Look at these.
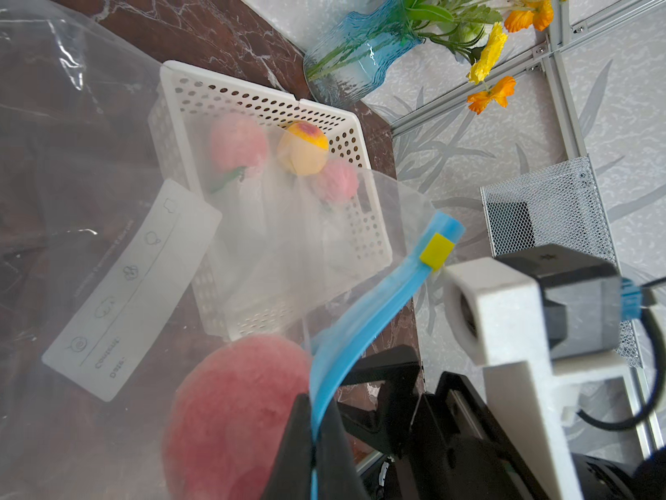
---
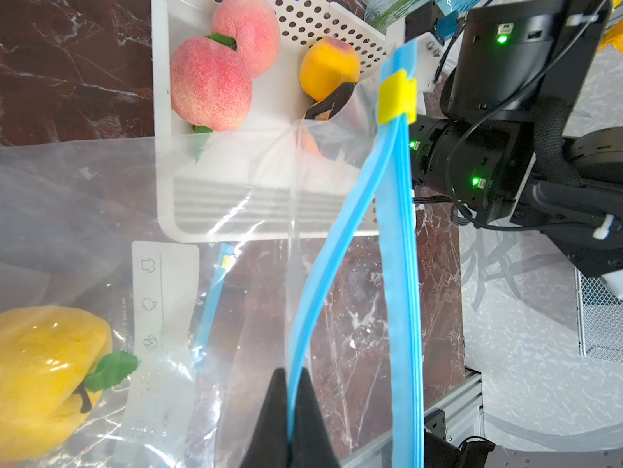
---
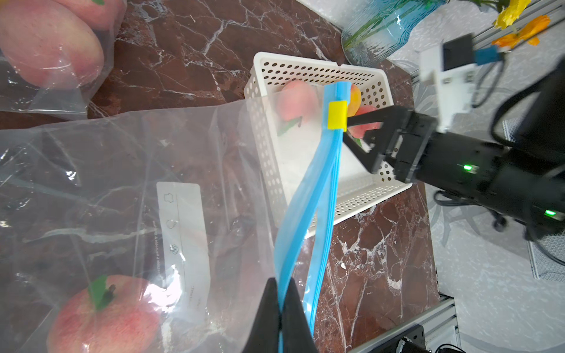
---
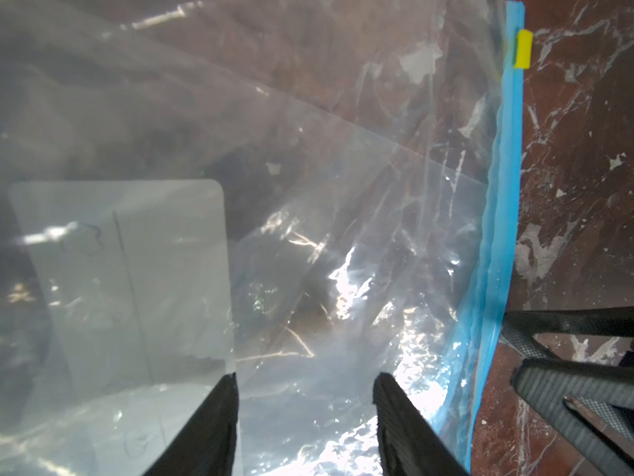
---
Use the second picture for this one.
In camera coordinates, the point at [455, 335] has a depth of 65 centimeters.
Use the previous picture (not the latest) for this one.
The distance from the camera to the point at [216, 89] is 32 centimeters.
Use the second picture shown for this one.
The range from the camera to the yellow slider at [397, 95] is 9 centimeters.
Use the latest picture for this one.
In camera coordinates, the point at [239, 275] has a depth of 11 centimeters.
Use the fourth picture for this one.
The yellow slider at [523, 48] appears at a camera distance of 12 centimeters.
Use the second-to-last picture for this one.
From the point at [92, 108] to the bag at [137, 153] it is 7 centimeters.
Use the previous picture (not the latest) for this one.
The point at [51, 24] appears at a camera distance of 18 centimeters.
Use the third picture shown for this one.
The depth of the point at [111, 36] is 24 centimeters.
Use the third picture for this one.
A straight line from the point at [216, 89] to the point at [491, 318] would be 90 centimeters long.
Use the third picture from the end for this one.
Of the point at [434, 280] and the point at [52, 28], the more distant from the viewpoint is the point at [434, 280].
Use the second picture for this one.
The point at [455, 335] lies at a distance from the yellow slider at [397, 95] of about 69 centimeters.
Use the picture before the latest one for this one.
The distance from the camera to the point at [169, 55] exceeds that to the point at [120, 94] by 4 centimeters.
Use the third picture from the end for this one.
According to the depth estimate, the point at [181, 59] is 22 centimeters from the camera.
